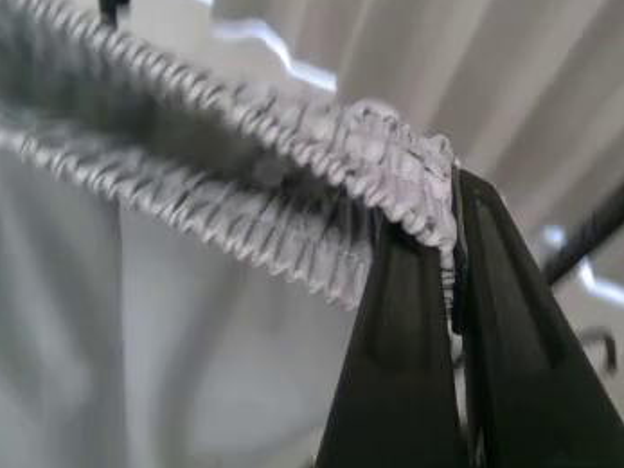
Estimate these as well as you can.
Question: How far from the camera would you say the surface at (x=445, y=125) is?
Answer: 138.4 centimetres

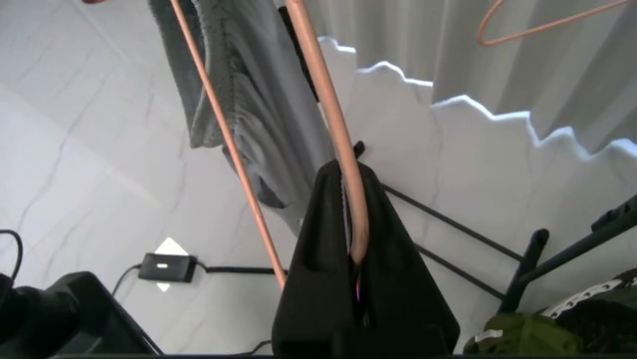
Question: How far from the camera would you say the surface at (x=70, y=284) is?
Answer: 48.6 centimetres

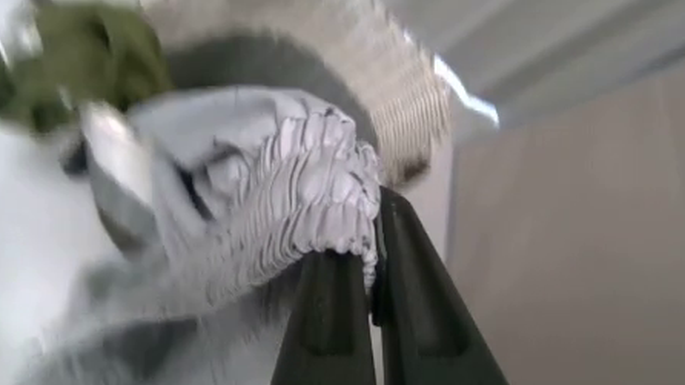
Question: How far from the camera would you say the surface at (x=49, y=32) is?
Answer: 43.9 centimetres

